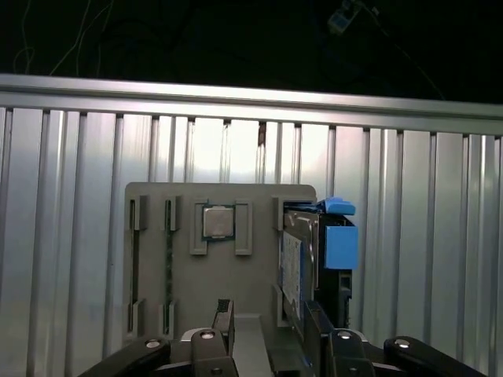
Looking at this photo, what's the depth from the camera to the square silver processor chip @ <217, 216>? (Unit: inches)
12.9 in
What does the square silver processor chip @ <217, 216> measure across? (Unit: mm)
32 mm
